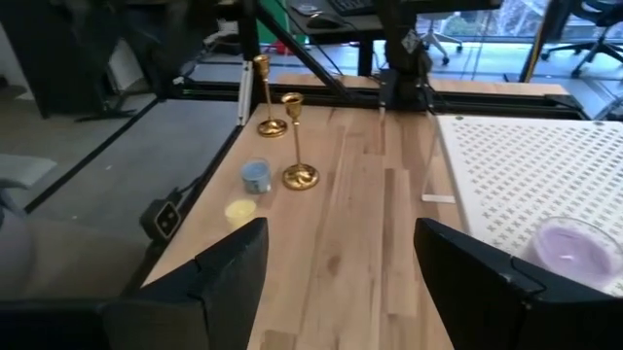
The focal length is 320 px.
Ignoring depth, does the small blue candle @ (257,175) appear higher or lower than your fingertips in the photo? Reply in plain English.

The small blue candle @ (257,175) is higher in the photo.

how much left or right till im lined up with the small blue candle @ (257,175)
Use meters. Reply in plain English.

The left/right gap between the gripper fingers and the small blue candle @ (257,175) measures 0.114 meters left.

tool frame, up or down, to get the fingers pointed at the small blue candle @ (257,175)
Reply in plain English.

To aim directly at the small blue candle @ (257,175), the end effector must shift, in its own frame, down.

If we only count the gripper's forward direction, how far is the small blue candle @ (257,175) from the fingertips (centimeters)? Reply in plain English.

Measured along the approach axis, the fingertips are short of the small blue candle @ (257,175) by 40.7 centimeters.

